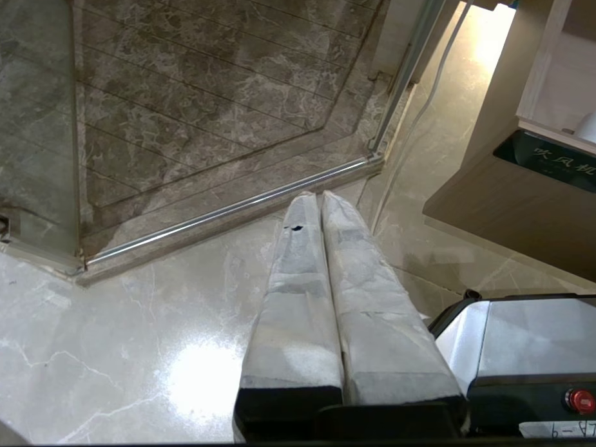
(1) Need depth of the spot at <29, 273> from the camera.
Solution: 695 mm.
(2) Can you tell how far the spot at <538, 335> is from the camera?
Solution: 475 mm.
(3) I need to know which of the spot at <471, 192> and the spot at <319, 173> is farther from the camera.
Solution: The spot at <319, 173>.
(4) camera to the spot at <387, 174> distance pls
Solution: 787 mm.
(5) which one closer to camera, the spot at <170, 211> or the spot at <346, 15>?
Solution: The spot at <170, 211>.
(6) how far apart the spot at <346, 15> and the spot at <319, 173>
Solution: 362 mm.
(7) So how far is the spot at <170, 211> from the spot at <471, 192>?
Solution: 483 mm.
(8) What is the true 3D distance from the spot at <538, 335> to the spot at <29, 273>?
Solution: 752 mm.
